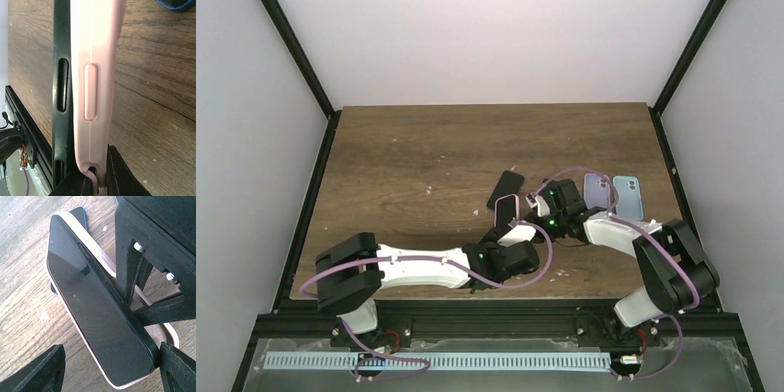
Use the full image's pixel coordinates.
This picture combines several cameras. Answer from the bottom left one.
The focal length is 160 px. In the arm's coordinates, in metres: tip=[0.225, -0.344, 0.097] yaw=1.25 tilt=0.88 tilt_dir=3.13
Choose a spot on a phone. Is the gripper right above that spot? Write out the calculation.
Phone: at (96, 318)
Where the gripper would land: (119, 354)
Error right in the image ≈ -0.016 m
Error up in the image ≈ 0.026 m
Image right, in the arm's axes = (cos(yaw), sin(yaw)) = (cos(1.25), sin(1.25)) = (0.315, 0.949)
Image up, in the arm's axes = (-sin(yaw), cos(yaw)) = (-0.949, 0.315)
Move = error right × image right + error up × image up = -0.016 × (0.315, 0.949) + 0.026 × (-0.949, 0.315) = (-0.030, -0.007) m
New position = tip + move = (0.225, -0.344) + (-0.030, -0.007) = (0.195, -0.351) m
Distance to move = √((-0.030)² + (-0.007)²) = 0.031 m
Lined up (within 0.02 m)? 0.031 ≥ 0.02, so no
